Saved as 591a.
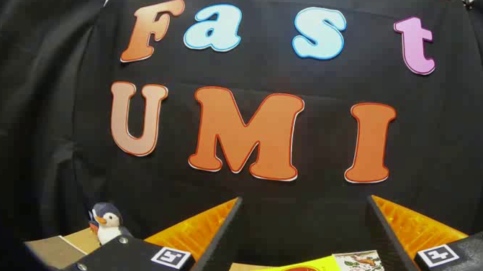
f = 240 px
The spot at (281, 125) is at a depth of thirty inches.
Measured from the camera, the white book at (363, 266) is twenty inches away.
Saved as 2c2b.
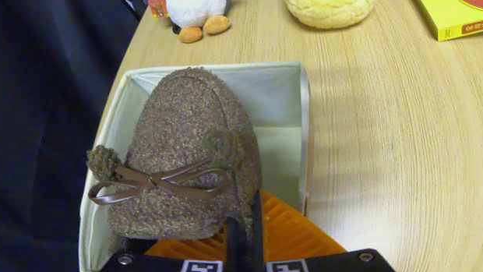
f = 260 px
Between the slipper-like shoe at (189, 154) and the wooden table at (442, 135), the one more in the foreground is the slipper-like shoe.
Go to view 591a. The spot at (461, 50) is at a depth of twenty-five inches.
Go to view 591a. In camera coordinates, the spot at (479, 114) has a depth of twenty-three inches.
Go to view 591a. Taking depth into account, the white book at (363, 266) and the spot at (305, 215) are eleven inches apart.
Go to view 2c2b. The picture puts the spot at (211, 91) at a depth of six inches.
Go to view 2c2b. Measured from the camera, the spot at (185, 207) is five inches away.
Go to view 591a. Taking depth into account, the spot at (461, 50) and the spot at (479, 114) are fourteen inches apart.
